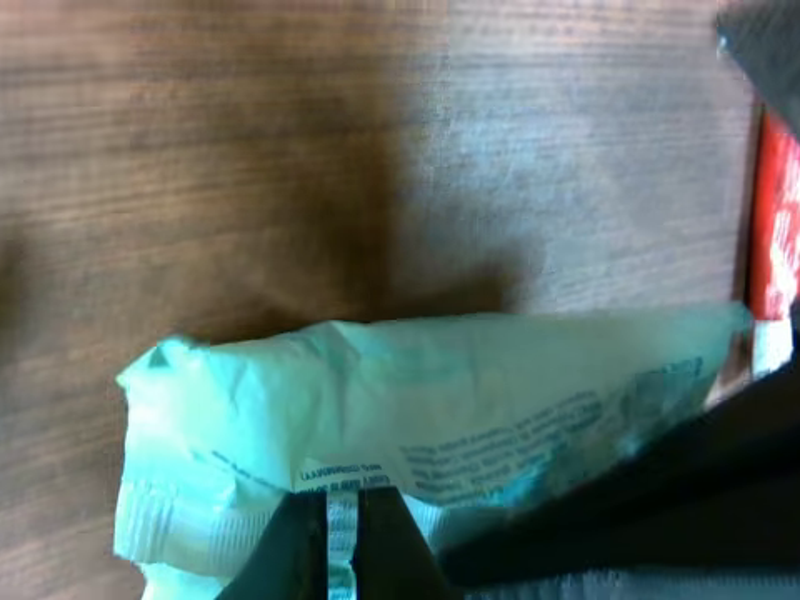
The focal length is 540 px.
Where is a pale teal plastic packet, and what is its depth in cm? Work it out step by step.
Location: (479, 409)
Edge pixels: (420, 321), (444, 545)
Apparent size = √((444 − 420)² + (545 − 321)²) = 225 px
Real size ≈ 4.3 cm
Depth = focal length × real size / apparent size = 540 × 4.3 / 225 = 10.3 cm
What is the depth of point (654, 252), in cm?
15.9
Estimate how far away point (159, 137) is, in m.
0.09
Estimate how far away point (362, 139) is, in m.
0.11
